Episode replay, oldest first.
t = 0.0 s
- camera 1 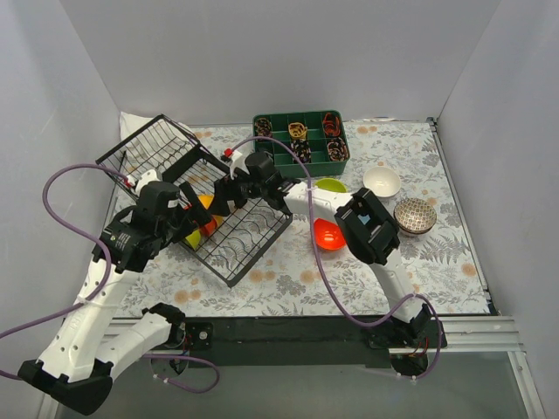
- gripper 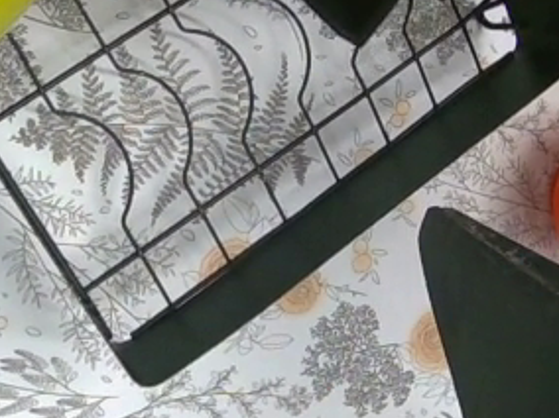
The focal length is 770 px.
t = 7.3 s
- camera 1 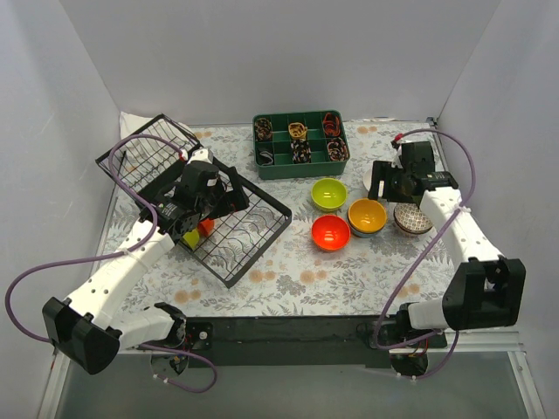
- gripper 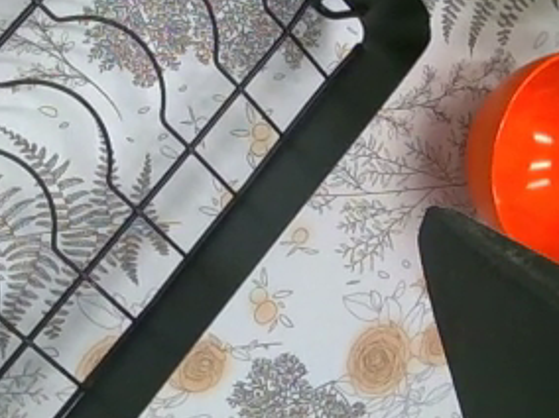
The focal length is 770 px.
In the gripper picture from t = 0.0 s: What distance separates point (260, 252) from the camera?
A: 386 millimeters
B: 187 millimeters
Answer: A
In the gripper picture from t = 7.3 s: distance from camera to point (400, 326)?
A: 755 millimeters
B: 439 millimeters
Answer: B
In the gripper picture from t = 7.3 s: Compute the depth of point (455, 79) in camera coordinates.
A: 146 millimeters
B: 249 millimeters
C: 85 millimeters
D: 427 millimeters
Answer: D
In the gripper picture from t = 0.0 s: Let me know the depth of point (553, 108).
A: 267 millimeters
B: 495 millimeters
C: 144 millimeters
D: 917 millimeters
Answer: B
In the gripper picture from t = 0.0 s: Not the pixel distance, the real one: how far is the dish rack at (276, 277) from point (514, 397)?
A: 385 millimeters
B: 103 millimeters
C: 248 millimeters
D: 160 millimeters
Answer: C
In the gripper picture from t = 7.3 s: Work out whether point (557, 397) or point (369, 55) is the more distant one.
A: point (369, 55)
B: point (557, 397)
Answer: A
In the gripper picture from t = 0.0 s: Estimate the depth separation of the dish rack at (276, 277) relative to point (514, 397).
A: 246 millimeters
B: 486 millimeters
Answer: A
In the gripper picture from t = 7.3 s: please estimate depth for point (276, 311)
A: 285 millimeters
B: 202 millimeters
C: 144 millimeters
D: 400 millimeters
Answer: D
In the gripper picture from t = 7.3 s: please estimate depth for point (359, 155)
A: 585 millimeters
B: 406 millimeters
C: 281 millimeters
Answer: B
